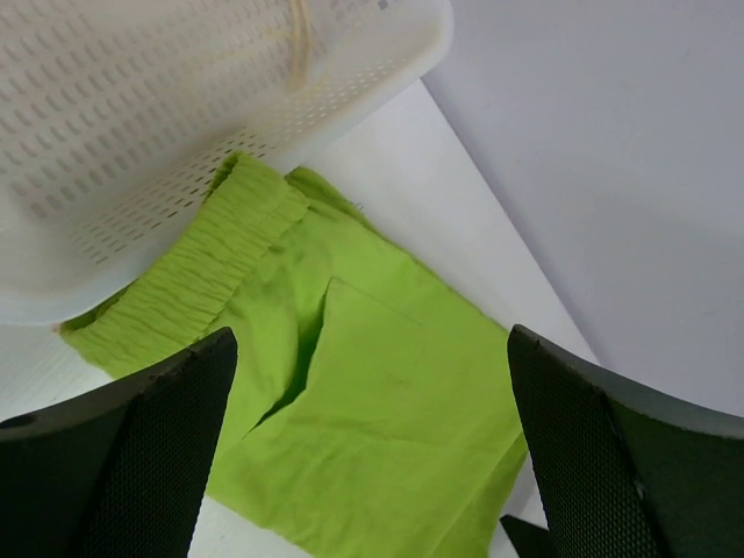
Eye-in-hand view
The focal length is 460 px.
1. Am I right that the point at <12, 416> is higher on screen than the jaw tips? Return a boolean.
False.
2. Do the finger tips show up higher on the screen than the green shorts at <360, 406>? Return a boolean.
True.
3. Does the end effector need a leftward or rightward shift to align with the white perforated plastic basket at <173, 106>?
left
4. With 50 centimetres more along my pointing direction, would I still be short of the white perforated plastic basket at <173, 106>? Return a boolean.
False
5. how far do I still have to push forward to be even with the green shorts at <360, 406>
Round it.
It's 0.09 metres.
